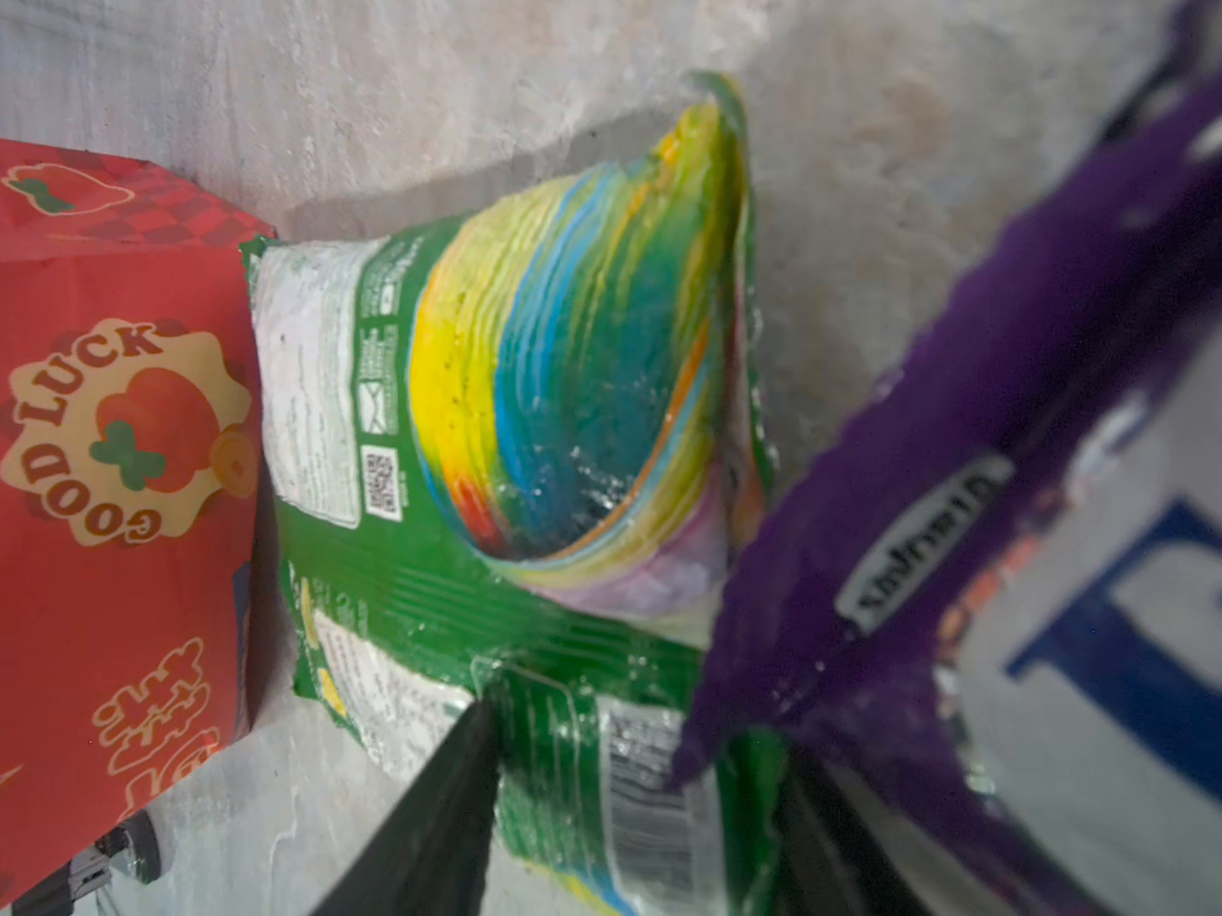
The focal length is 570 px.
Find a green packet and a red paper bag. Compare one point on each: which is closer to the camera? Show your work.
Green packet: pixel (518, 456), depth: about 7.7 cm
Red paper bag: pixel (59, 364), depth: about 13.9 cm
Comparison: 7.7 < 13.9
Closer to the camera: green packet
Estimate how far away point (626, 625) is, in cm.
7.6
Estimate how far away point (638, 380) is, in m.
0.067
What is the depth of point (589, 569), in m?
0.073
